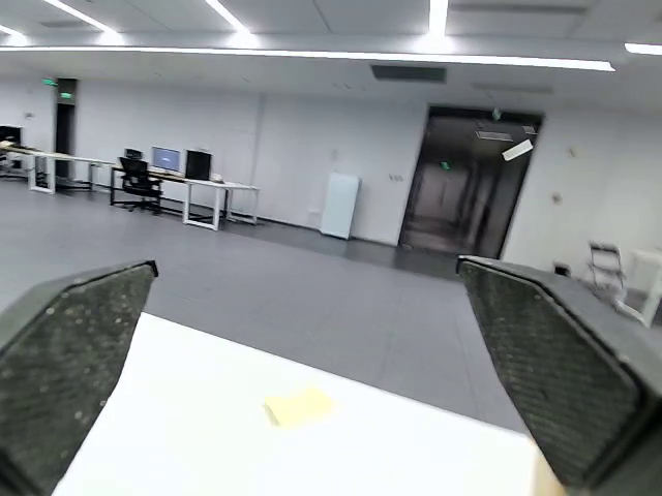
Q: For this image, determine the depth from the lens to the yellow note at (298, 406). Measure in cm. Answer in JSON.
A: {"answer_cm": 41.8}
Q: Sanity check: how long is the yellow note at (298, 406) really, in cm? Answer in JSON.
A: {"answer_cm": 9.2}
